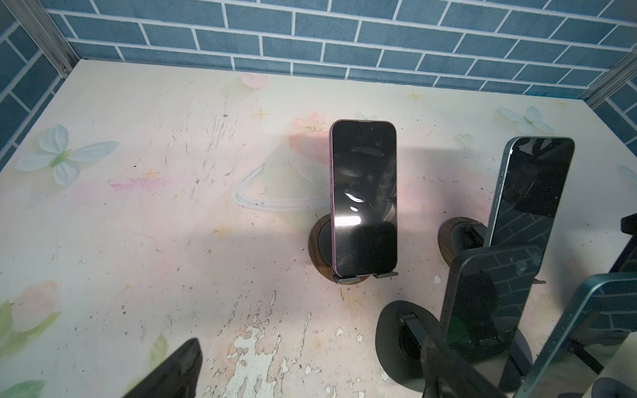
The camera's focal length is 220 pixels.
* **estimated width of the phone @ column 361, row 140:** 0.071 m.
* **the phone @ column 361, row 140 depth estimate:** 0.222 m.
